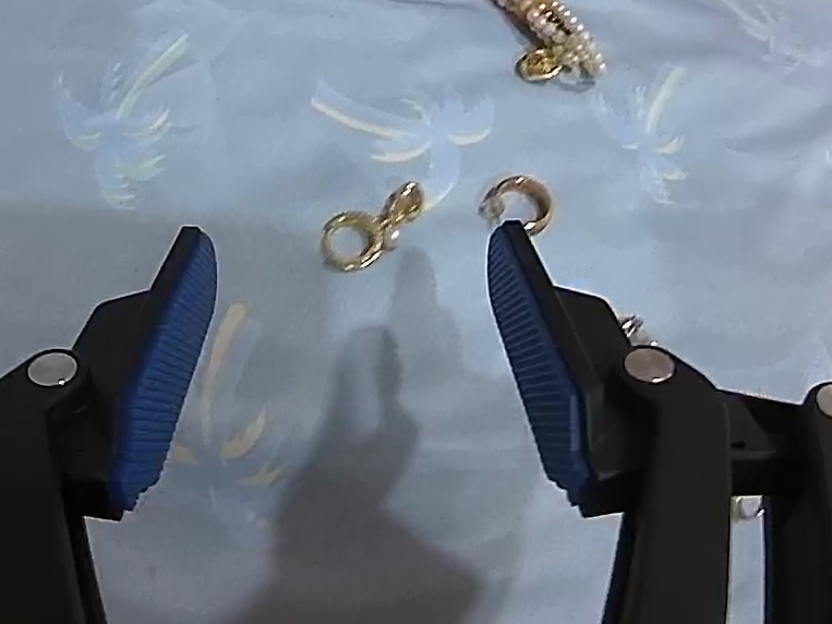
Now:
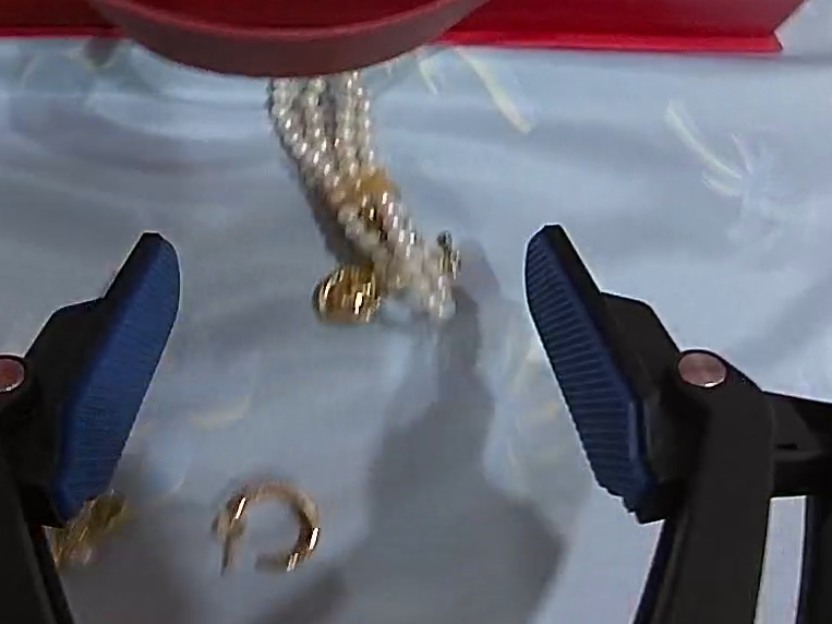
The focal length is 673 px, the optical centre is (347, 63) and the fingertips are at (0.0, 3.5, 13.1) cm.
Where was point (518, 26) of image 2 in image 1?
out of view
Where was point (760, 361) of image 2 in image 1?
[792, 142]
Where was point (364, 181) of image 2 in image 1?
out of view
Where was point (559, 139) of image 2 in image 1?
out of view
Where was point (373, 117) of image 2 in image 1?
out of view
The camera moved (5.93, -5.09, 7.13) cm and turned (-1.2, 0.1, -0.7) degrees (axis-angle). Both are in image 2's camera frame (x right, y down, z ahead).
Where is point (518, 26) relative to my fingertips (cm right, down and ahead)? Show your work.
In image 1: out of view, so can't triangulate
Depth ~ 17.9 cm
Right of the camera = (x - centre x) * depth / focal length = (518 - 347) * 17.9 / 673 = 4.5 cm
Down from the camera = (y - centre y) * depth / focal length = (26 - 63) * 17.9 / 673 = -1.0 cm
Offset = (right, down, depth) - fingertips = (4.5, -1.0, 17.9) - (0.0, 3.5, 13.1) = (4.5, -4.5, 4.8) cm
Would closing now pinch that exact spot? no
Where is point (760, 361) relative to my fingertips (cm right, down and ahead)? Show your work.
In image 1: (792, 142)
Lens distortion: too large to triangulate
Depth ~ 13.8 cm
Right of the camera ~ 10.7 cm
Down from the camera ~ 7.7 cm
Offset = (right, down, depth) - fingertips = (10.7, 7.7, 13.8) - (0.0, 3.5, 13.1) = (10.7, 4.2, 0.7) cm
Would closing now pinch that exact spot? no
